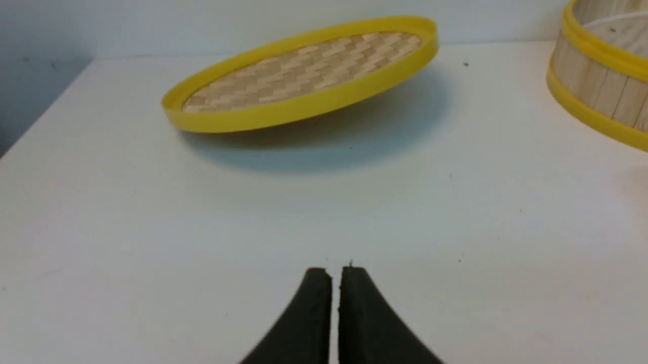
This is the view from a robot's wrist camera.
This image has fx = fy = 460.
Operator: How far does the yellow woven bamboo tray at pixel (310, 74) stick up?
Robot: about 8.8 centimetres
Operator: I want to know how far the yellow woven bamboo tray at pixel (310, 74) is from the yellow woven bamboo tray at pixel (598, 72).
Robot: about 26.6 centimetres
